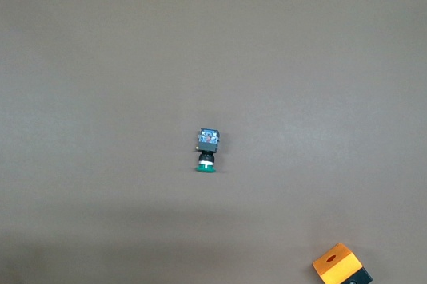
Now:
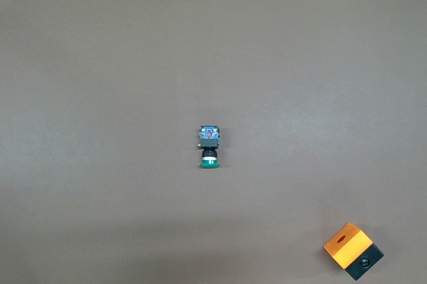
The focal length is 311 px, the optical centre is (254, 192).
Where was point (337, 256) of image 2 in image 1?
[325, 276]
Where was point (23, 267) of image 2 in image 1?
[1, 253]
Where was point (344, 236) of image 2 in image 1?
[334, 256]
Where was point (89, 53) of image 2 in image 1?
[94, 40]
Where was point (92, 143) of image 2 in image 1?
[87, 133]
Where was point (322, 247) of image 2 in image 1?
[311, 265]
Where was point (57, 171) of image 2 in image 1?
[48, 159]
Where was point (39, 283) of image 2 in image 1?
[16, 271]
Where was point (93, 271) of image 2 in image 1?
[74, 265]
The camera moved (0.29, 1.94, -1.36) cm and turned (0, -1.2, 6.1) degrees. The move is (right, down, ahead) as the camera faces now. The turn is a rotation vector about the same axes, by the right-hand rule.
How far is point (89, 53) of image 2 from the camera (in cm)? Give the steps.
Same point in image 1: (94, 40)
Lens distortion: small
Without the rotation = (94, 40) rotated by (0, 1.2, -6.1) degrees = (87, 59)
Parallax in y = 59 - 53 = 6 px, too small to triangulate
Depth by eye: about 60.2 cm
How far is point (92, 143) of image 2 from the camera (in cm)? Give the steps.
Same point in image 1: (87, 133)
Lens distortion: small
Without the rotation = (87, 133) rotated by (0, 1.2, -6.1) degrees = (90, 151)
Parallax in y = 151 - 143 = 8 px, too small to triangulate
Depth by eye: about 61.9 cm
